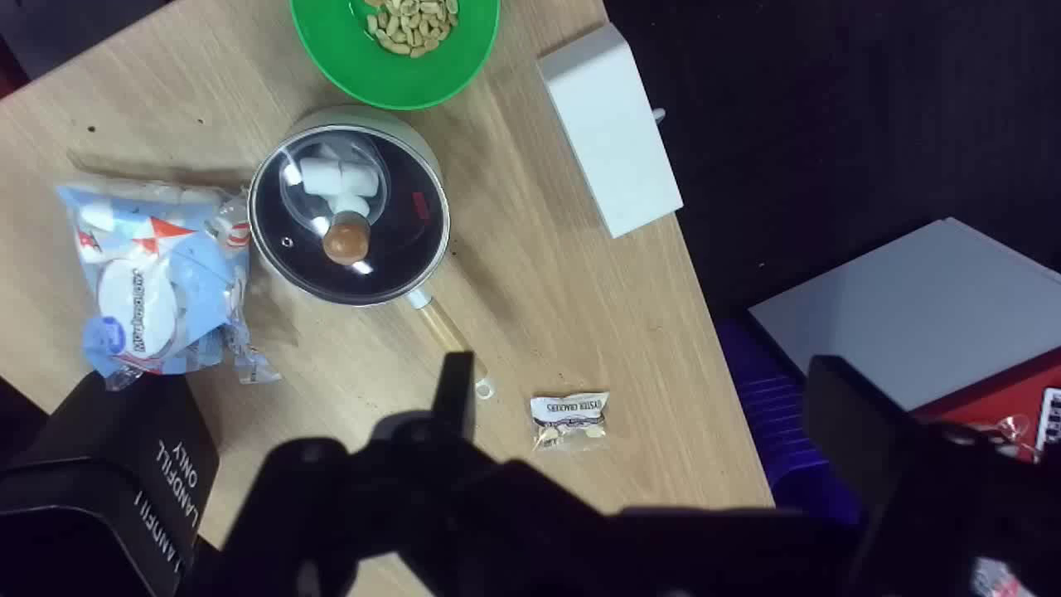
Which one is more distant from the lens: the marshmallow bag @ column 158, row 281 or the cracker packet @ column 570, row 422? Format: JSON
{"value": "cracker packet"}
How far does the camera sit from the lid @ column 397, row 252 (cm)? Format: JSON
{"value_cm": 54.4}
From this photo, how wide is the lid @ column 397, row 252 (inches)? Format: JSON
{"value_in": 6.4}
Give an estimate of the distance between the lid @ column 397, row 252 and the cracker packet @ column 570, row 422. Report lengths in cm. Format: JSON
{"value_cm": 35.8}
